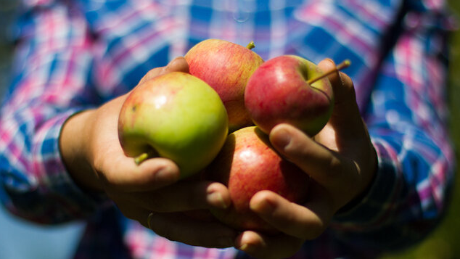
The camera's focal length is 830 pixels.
The actual distance between the apple @ 173,121 and the red apple @ 253,177 is close to 6.5 centimeters.
The camera sees the red apple @ 253,177 at a depth of 52.5 centimeters.
Width-wise, the apple @ 173,121 comes in at 6.6 centimeters.
For the red apple @ 253,177, the width is 6.8 centimeters.
